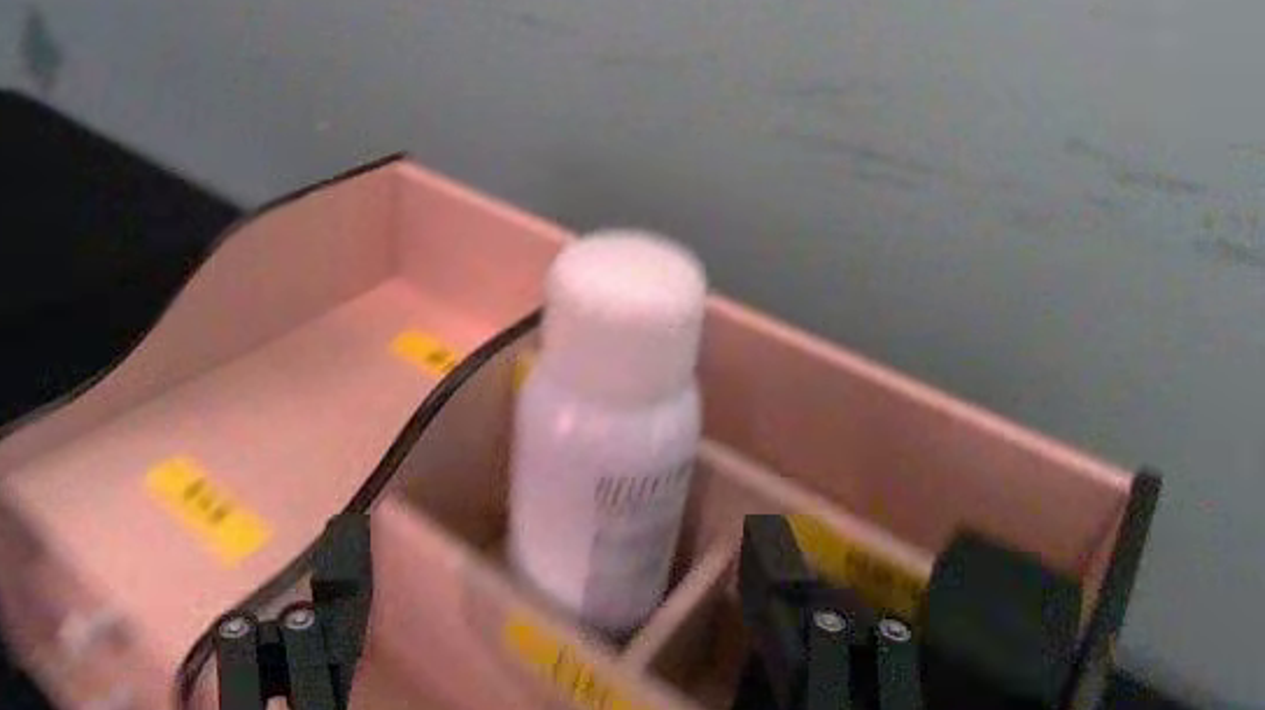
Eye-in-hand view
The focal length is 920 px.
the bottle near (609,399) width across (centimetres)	4.3
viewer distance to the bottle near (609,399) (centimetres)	20.3
